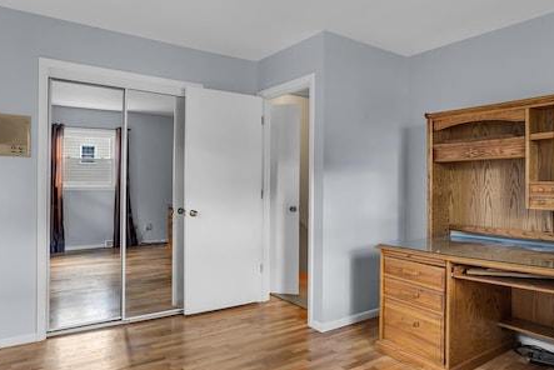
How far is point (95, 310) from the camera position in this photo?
3.55 m

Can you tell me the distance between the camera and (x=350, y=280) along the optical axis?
11.3 feet

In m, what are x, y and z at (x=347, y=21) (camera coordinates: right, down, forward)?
(0.54, -1.25, 3.08)

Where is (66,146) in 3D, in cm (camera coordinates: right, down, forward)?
(-171, -31, 342)

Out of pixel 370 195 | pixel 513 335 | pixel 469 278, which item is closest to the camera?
pixel 469 278

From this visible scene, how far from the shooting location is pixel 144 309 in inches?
144

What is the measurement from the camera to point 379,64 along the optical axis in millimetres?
3646

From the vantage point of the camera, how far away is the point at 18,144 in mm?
3026

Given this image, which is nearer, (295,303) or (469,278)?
(469,278)

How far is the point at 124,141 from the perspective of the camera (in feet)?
11.4

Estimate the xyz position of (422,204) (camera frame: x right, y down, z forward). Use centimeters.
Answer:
(134, 18, 365)

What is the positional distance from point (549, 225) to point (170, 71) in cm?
326

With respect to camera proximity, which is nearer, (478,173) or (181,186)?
(478,173)

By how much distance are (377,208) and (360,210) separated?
0.67 ft

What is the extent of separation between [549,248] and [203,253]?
2715 millimetres

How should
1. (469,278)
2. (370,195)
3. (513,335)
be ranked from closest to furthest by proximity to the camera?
(469,278)
(513,335)
(370,195)

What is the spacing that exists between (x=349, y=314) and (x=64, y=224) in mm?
2530

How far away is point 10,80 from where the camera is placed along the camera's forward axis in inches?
119

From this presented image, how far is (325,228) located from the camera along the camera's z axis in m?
3.29

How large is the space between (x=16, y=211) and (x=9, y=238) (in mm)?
191

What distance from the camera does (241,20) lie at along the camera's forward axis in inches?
123

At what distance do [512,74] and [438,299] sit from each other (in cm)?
182
